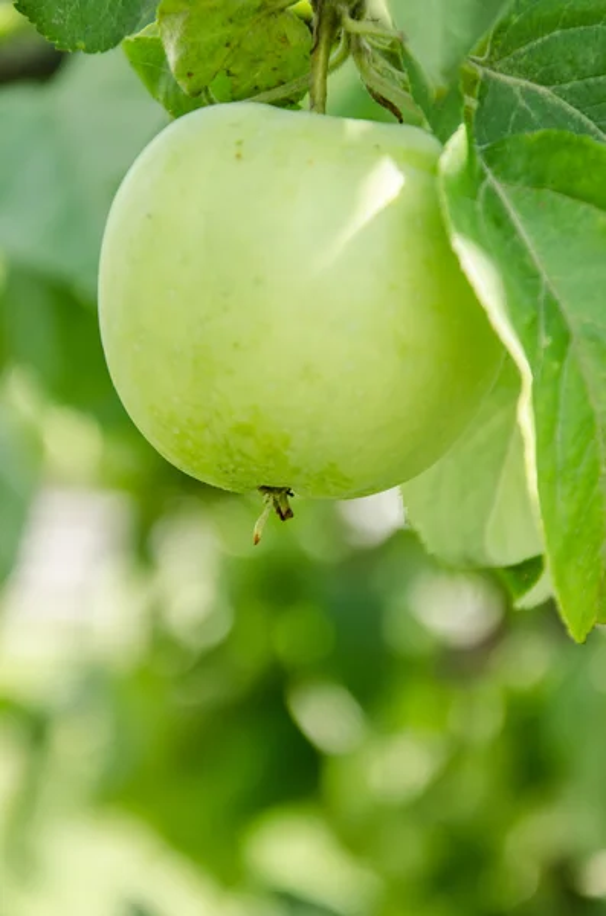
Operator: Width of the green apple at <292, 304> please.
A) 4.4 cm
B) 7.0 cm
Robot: B)
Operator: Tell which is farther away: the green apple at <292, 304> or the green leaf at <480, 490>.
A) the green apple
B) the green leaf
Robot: B)
